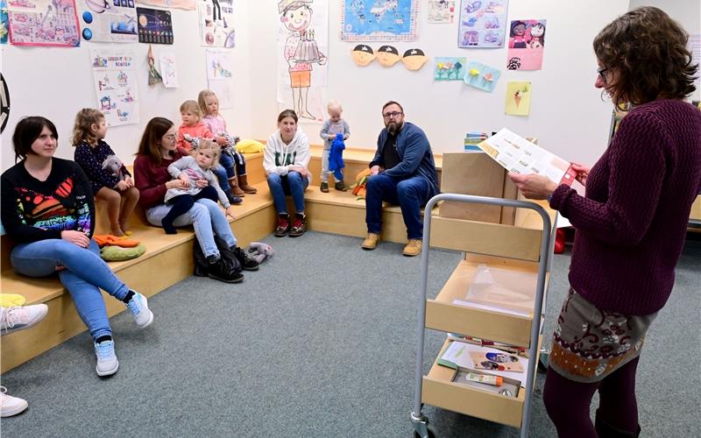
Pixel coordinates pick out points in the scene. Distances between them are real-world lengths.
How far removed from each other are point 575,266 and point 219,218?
2.46 meters

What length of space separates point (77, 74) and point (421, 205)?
2448mm

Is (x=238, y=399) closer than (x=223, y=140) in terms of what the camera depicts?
Yes

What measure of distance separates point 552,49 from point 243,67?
268cm

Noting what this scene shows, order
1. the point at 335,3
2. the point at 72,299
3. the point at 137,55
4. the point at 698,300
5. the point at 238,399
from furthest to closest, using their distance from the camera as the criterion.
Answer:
the point at 335,3 → the point at 137,55 → the point at 698,300 → the point at 72,299 → the point at 238,399

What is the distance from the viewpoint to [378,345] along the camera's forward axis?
251 cm

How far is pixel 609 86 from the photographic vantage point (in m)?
1.20

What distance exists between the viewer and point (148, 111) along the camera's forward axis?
12.8 feet

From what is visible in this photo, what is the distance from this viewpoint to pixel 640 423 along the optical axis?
1967 millimetres

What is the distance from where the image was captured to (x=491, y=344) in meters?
2.12

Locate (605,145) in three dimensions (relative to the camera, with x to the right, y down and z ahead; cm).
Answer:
(192, -55, 408)

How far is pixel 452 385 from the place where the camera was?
1.74 m

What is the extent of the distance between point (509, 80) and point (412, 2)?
101 centimetres

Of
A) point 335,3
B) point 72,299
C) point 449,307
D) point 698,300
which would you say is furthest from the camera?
point 335,3

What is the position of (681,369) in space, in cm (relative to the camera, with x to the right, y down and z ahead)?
(144, 65, 235)

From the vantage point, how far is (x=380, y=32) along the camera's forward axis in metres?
4.52

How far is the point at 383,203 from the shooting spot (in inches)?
160

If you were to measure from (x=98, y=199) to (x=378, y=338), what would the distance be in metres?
1.78

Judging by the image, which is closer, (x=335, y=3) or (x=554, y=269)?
(x=554, y=269)

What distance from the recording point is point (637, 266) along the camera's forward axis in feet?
3.93

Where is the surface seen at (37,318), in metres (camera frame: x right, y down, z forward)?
(-1.27, 0.40, 2.20)

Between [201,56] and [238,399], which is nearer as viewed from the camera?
[238,399]

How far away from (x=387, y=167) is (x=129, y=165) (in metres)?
1.86
